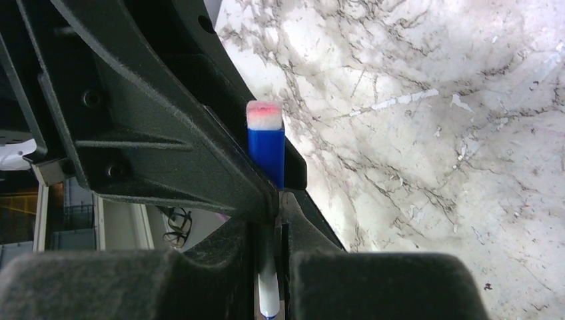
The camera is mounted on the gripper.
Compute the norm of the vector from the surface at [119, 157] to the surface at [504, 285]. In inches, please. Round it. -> 9 in
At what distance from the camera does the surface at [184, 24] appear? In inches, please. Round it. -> 4 in
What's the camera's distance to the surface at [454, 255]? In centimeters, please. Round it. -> 21 cm
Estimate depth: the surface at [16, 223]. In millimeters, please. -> 1864 mm
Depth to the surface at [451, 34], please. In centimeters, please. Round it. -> 21 cm
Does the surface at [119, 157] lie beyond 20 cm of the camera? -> no
